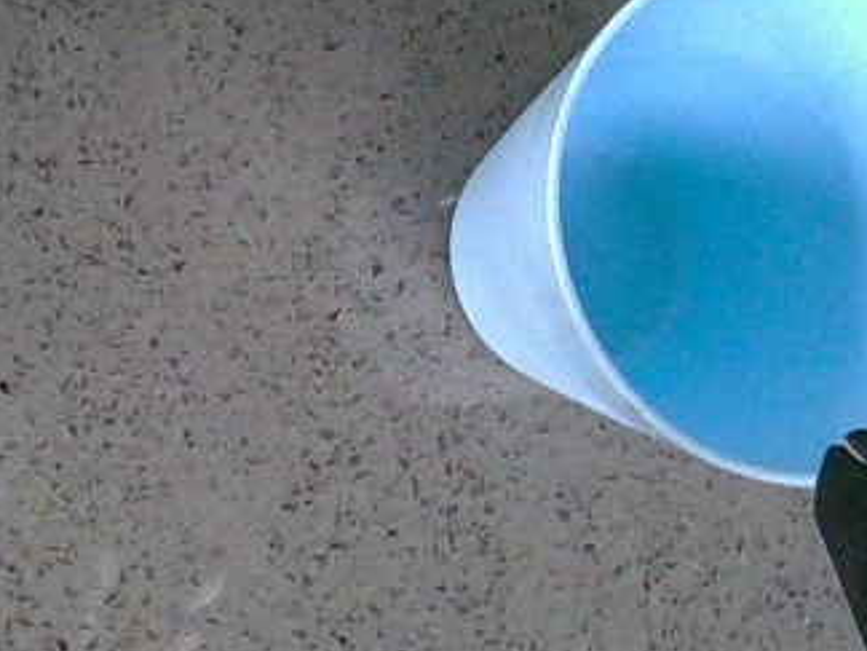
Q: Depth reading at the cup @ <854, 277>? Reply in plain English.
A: From the look of it, the cup @ <854, 277> is 7.0 inches from the camera.
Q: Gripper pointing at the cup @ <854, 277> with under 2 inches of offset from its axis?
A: No.
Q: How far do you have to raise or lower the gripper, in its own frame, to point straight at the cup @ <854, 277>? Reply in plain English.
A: The gripper's vertical error to the cup @ <854, 277>, expressed in its own frame, is 1.0 inches down.
